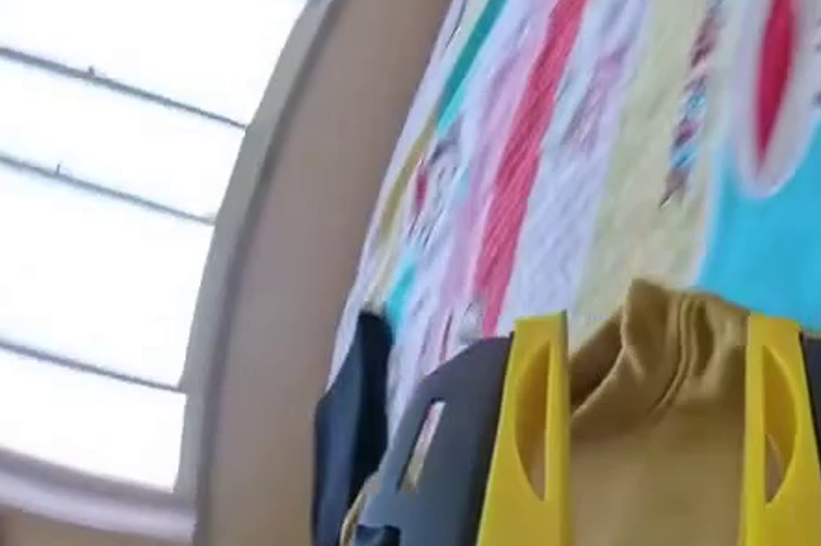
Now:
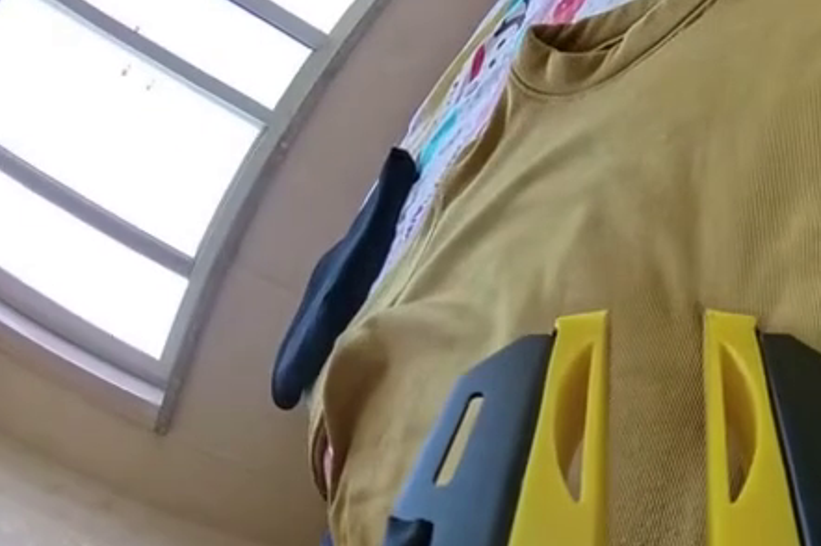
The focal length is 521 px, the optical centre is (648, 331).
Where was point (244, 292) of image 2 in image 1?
[241, 409]
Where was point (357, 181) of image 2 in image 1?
[328, 278]
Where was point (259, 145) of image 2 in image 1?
[216, 252]
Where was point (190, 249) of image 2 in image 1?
[174, 378]
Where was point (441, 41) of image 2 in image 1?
[373, 105]
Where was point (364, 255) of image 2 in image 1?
[367, 435]
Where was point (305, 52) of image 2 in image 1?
[236, 144]
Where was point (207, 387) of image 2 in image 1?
[232, 511]
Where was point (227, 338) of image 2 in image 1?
[237, 449]
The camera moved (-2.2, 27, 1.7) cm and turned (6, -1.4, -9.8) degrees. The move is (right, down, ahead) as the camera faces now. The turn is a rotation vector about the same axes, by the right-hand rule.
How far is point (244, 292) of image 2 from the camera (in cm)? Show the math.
Same point in image 1: (241, 409)
Lens distortion: too large to triangulate
Estimated depth ~ 133.9 cm
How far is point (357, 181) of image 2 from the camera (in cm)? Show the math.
Same point in image 1: (328, 278)
Lens distortion: too large to triangulate
Estimated depth ~ 145.4 cm
